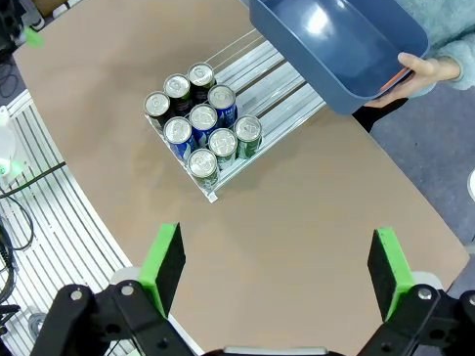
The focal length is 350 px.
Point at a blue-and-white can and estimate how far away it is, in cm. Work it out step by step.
Location: (203, 117)
Endpoints: (192, 126), (216, 126)
Size in pixels = 216 - 192 = 24 px
Actual size ~ 4.4 cm
Depth = focal length * actual size / size in pixels = 350 * 4.4 / 24 = 64.2 cm
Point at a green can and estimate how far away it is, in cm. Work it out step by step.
Location: (248, 129)
Endpoints: (237, 137), (261, 137)
Size in pixels = 261 - 237 = 24 px
Actual size ~ 4.4 cm
Depth = focal length * actual size / size in pixels = 350 * 4.4 / 24 = 64.2 cm
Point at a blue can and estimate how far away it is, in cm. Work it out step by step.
Location: (177, 131)
Endpoints: (169, 144), (192, 133)
Size in pixels = sqrt((192 - 169)**2 + (144 - 133)**2) = 25 px
Actual size ~ 4.6 cm
Depth = focal length * actual size / size in pixels = 350 * 4.6 / 25 = 64.4 cm
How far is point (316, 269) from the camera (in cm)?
70.1
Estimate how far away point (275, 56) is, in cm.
83.8
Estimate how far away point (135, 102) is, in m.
0.779
